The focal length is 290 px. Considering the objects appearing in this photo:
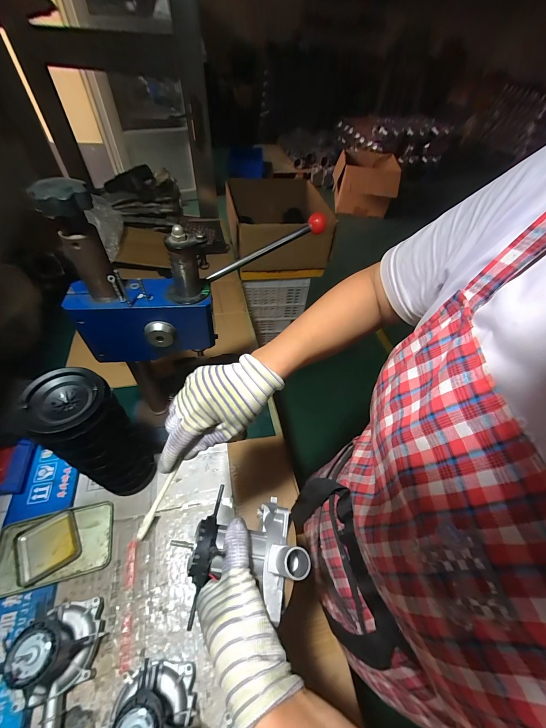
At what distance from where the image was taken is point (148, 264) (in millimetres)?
1066

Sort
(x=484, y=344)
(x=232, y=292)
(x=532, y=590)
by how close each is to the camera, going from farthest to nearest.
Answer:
1. (x=232, y=292)
2. (x=484, y=344)
3. (x=532, y=590)

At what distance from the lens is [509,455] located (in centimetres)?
15.7

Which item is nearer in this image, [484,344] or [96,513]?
[484,344]

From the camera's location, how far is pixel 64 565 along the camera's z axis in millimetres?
520

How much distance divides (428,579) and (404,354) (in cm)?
16.0

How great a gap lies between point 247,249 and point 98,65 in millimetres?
1349

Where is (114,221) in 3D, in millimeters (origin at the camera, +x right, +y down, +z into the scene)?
(-575, -517, 1038)

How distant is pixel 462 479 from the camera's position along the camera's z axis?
0.566ft

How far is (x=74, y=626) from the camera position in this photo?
0.455 m

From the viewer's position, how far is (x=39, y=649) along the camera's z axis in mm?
390

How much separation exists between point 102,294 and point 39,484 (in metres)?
0.479

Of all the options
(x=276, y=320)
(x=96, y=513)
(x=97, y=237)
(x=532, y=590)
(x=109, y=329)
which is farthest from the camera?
(x=276, y=320)

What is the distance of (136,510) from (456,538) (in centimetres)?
61.7

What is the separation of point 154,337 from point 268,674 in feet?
1.313

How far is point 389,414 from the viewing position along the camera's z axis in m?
0.236

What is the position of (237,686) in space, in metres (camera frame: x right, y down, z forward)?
(-0.027, 0.243, 0.215)

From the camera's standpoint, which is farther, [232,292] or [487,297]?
[232,292]

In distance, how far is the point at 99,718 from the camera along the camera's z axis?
41.4 centimetres

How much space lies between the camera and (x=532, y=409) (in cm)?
15.2

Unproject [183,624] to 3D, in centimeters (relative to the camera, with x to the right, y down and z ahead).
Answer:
(-15.2, 44.3, 48.5)

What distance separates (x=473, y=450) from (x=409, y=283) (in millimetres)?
207

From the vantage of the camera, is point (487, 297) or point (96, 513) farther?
point (96, 513)
